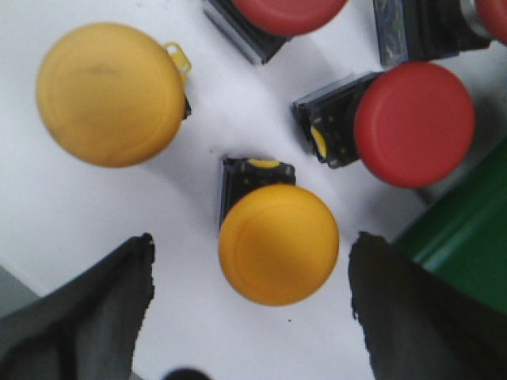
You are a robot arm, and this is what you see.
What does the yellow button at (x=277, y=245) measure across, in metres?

0.04m.

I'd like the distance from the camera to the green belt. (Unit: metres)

0.14m.

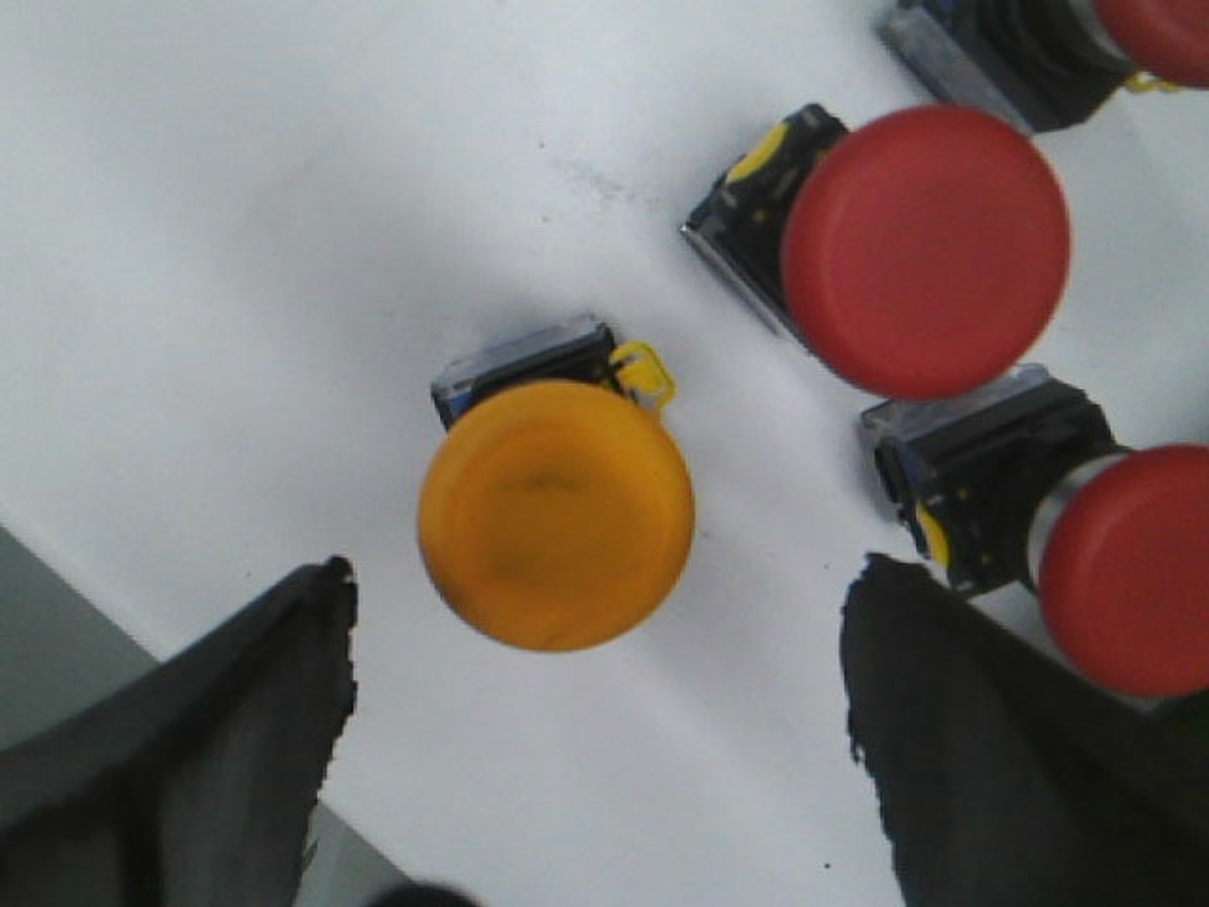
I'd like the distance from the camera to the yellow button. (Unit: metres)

0.12m.

